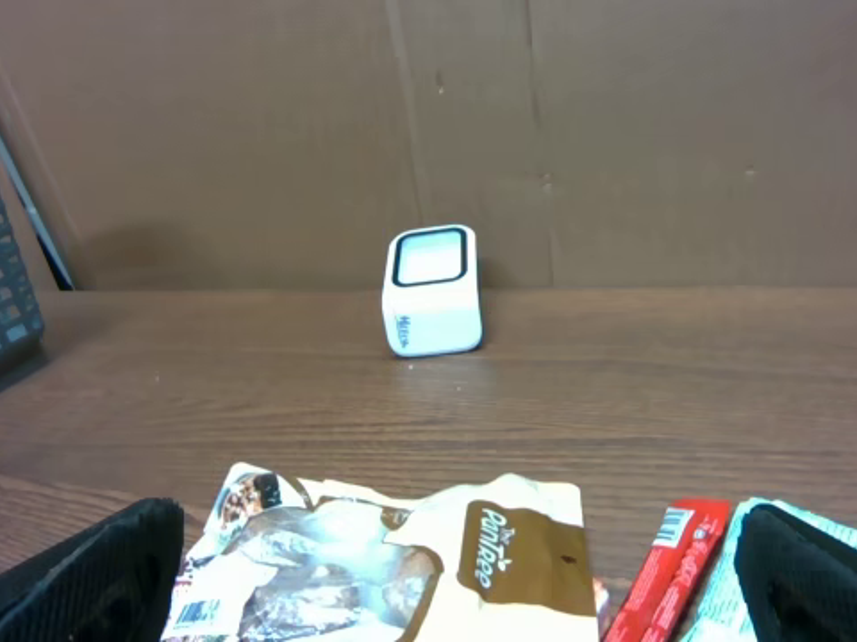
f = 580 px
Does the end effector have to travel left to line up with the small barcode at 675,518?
No
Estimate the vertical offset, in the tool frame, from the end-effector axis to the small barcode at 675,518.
Down 6.3 in
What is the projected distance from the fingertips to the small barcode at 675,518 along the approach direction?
Approx. 6.7 in
